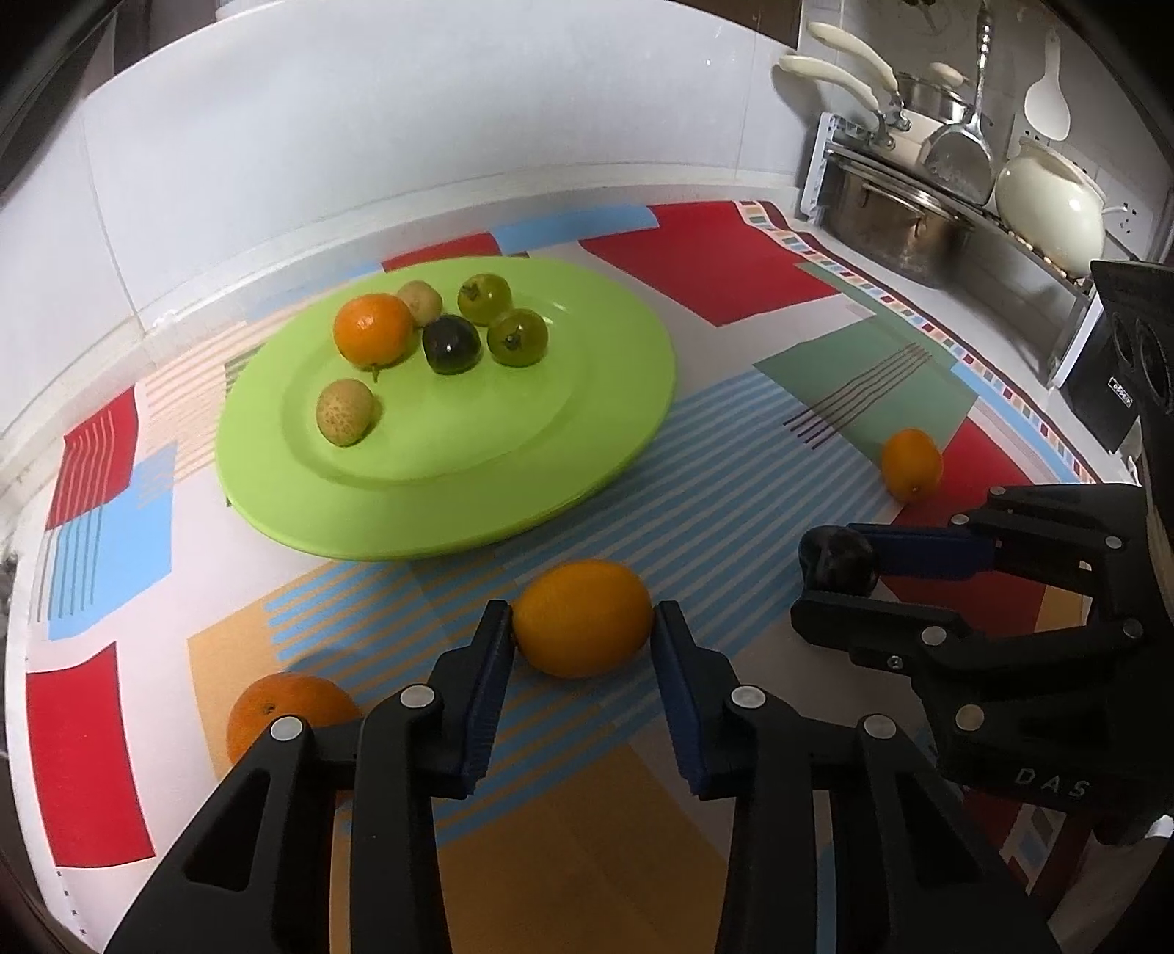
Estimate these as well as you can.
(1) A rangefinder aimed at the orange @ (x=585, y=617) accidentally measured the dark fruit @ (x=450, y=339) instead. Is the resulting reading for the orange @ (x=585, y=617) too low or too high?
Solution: too high
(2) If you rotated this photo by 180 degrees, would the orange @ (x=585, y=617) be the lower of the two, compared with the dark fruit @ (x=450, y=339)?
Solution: no
